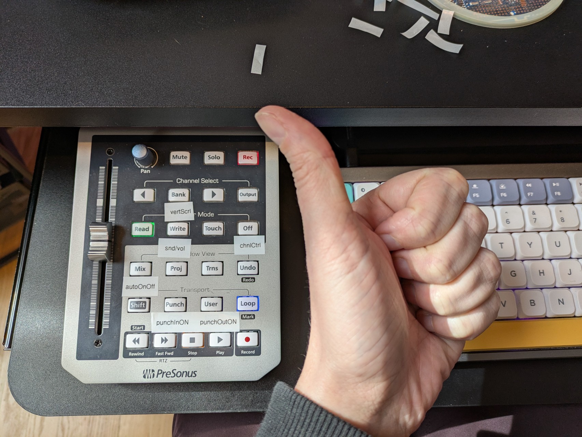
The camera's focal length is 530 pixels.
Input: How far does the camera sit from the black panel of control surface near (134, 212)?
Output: 0.334 metres.
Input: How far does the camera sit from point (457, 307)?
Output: 0.321 metres.
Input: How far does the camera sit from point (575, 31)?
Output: 0.333 metres.
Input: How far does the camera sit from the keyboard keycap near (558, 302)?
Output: 0.351 metres.
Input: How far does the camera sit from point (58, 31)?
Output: 0.311 metres.
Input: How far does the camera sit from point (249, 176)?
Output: 0.346 metres.
